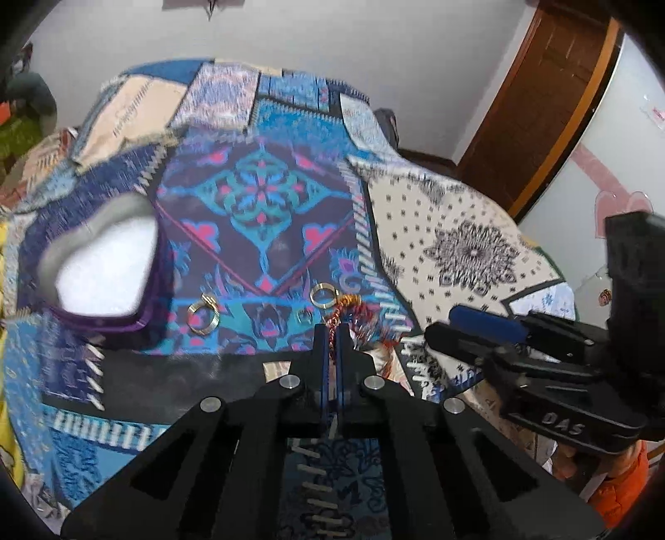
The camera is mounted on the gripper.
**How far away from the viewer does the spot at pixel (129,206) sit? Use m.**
~0.128 metres

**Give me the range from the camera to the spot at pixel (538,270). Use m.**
~0.209 metres

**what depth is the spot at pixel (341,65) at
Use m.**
~1.106 metres

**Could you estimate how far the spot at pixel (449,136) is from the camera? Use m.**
~1.759 metres

